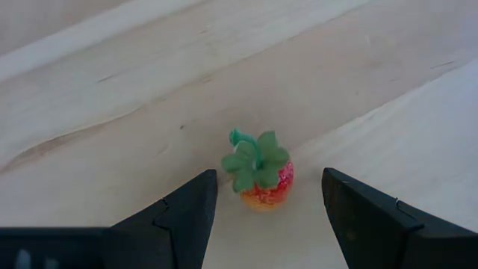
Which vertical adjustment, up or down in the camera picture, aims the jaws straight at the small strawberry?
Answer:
up
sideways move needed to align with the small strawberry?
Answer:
3 mm to the left
